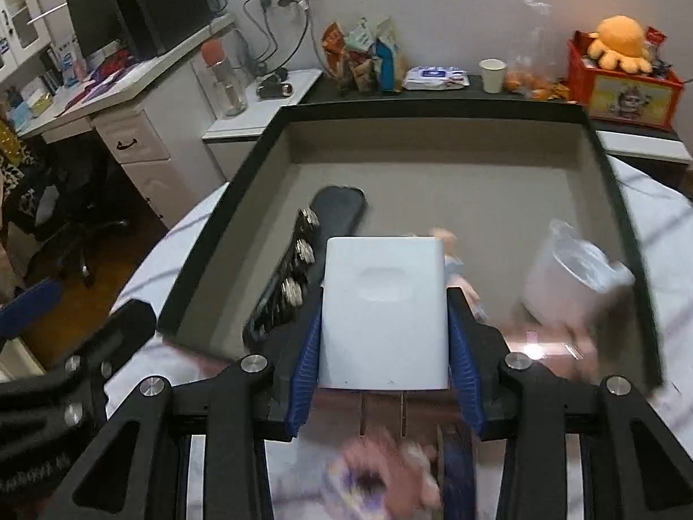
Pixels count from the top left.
With view-space z negative in front of the camera, would the metal hair clip or the white charger block at pixel <383, 309> have a z of greater magnitude? Answer the white charger block at pixel <383, 309> or the metal hair clip. -> The metal hair clip
A rangefinder aimed at the metal hair clip accidentally measured the white charger block at pixel <383, 309> instead. Is the resulting reading for the metal hair clip too high or too low? -> Too low
